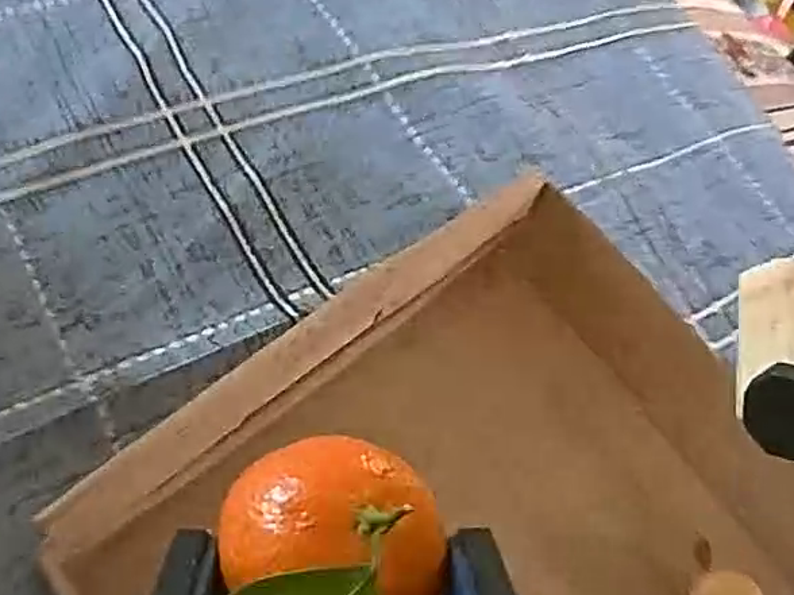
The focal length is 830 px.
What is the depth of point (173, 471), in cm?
21.9
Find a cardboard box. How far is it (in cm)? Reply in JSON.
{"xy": [562, 413], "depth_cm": 28.1}
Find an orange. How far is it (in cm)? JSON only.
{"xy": [307, 505], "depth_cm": 11.0}
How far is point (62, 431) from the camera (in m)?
0.23
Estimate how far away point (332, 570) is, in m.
0.10
